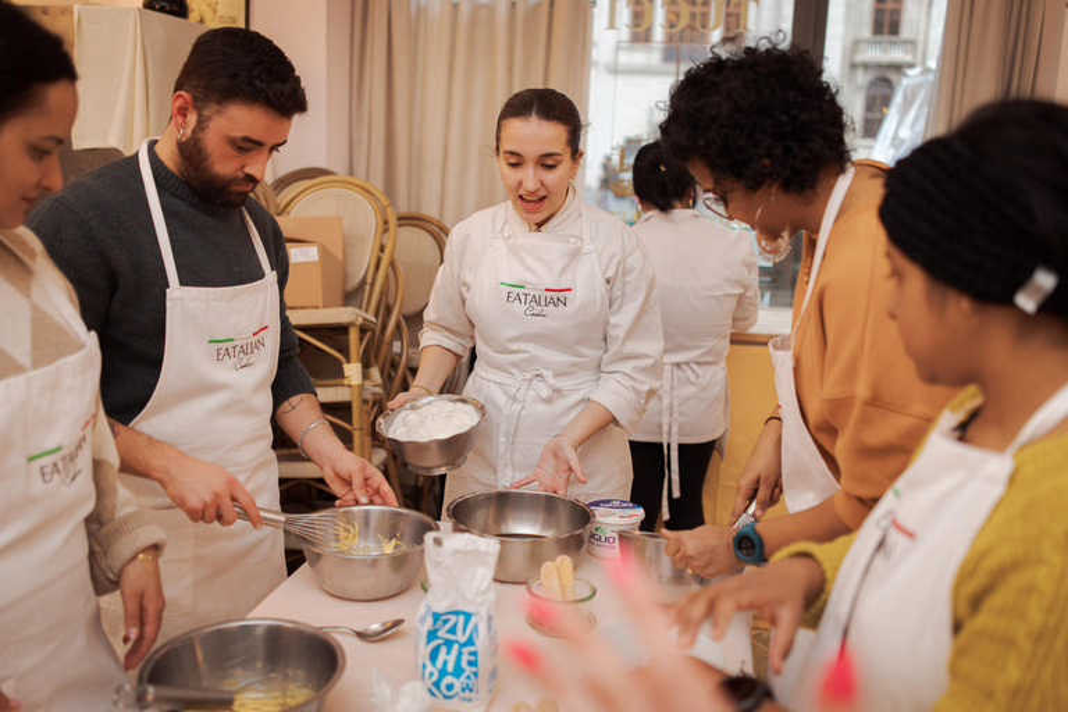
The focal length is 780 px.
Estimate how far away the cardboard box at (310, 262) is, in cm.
292.2
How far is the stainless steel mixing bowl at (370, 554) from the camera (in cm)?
113.6
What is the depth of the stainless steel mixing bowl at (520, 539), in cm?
140.0
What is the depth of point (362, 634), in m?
1.045
